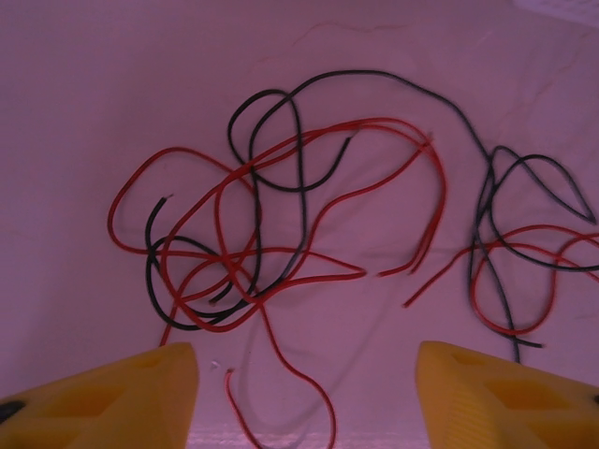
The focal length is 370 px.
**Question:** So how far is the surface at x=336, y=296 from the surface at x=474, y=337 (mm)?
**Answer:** 104 mm

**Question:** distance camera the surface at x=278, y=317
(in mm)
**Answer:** 241 mm

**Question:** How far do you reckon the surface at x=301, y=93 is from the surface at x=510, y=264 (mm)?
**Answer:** 196 mm

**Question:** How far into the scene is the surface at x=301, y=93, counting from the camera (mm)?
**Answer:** 259 mm

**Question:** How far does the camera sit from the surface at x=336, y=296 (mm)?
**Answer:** 248 mm

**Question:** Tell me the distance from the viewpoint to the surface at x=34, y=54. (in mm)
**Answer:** 237 mm

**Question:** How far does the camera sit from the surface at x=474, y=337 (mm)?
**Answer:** 258 mm

